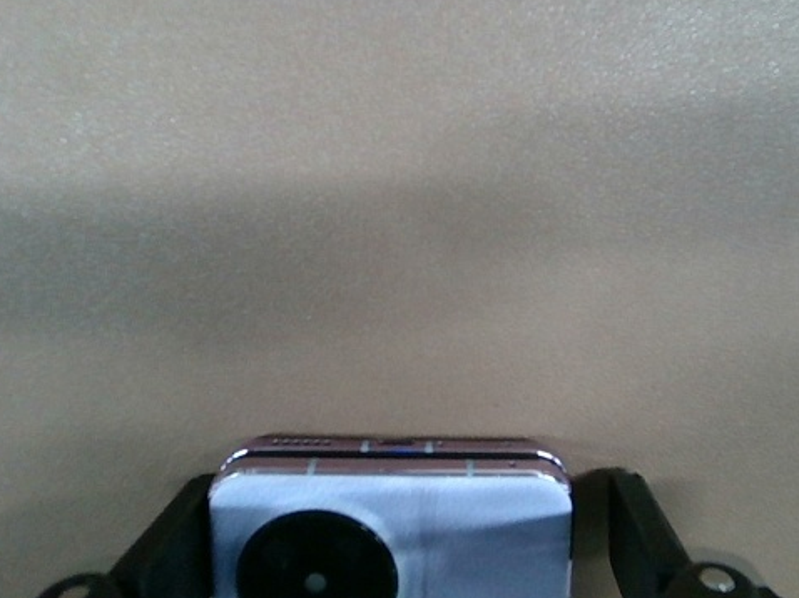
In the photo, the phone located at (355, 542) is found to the left of the gripper.
